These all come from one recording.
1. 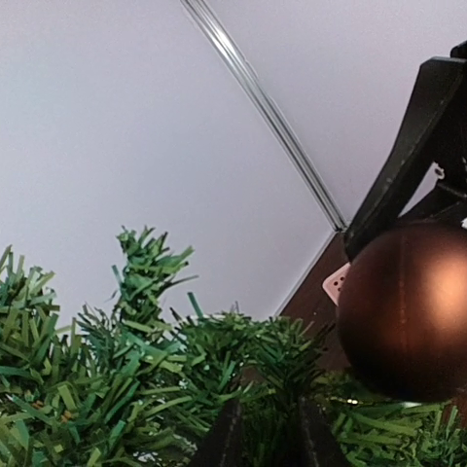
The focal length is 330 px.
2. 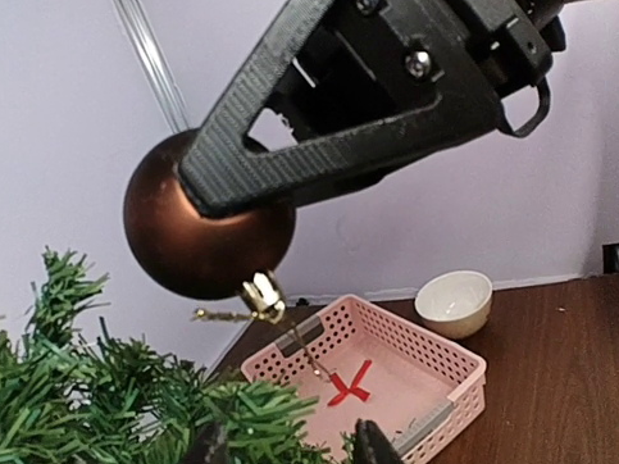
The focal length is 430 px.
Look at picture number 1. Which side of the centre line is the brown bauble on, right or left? right
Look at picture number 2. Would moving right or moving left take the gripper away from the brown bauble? right
